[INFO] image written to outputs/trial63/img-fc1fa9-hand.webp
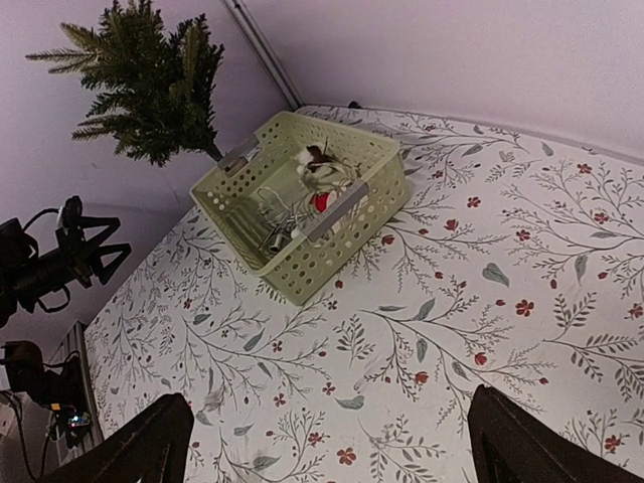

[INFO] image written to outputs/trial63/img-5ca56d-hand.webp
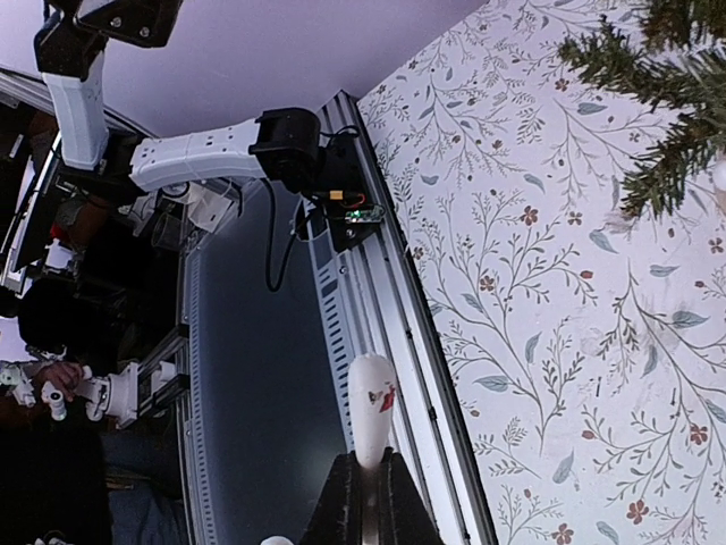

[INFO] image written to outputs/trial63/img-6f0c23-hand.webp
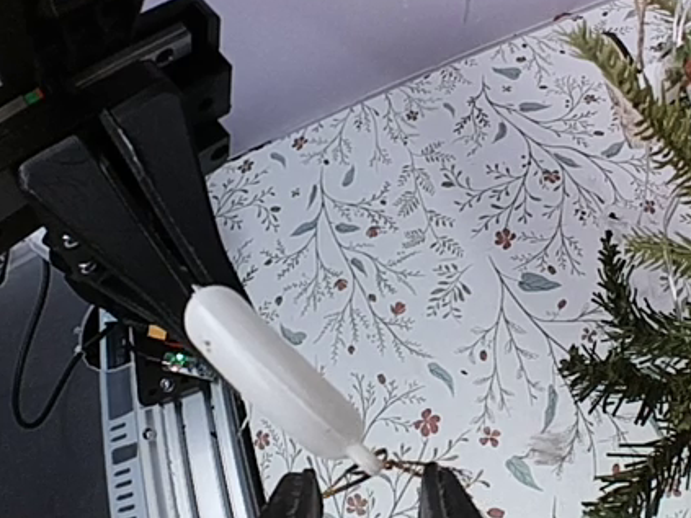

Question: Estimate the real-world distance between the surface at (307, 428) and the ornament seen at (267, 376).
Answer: 1.0 cm

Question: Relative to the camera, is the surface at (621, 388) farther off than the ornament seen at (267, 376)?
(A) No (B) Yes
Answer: B

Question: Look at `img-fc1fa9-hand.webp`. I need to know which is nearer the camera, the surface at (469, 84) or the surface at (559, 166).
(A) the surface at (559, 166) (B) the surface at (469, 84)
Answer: A

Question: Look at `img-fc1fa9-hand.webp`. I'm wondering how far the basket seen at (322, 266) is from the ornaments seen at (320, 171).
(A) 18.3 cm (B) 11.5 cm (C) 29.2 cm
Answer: A

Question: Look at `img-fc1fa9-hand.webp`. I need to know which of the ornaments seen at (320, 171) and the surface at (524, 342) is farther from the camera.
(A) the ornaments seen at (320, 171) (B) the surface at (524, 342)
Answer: A

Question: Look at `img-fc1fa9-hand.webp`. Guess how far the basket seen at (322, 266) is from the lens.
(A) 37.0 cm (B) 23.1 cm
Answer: A

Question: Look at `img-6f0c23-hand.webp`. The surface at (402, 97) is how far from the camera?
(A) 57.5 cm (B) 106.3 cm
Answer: A

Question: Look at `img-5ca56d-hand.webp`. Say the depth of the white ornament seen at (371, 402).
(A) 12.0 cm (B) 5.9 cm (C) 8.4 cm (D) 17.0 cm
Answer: C

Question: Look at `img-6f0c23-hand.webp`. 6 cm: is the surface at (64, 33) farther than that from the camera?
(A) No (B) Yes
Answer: B

